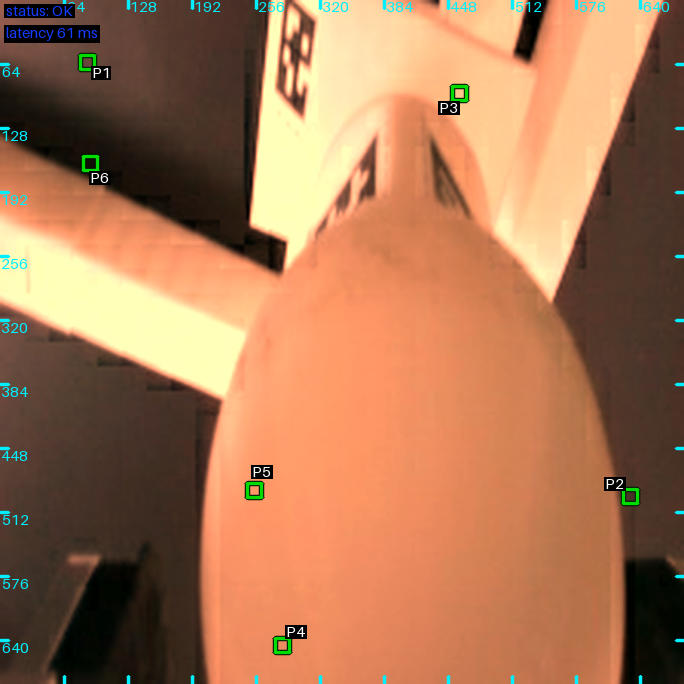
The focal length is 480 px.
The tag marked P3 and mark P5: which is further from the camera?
tag marked P3
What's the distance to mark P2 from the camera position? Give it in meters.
0.251
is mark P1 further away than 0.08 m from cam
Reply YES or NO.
YES
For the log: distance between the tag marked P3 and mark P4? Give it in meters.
0.106
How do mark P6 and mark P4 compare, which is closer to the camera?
mark P4
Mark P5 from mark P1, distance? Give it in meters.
0.161
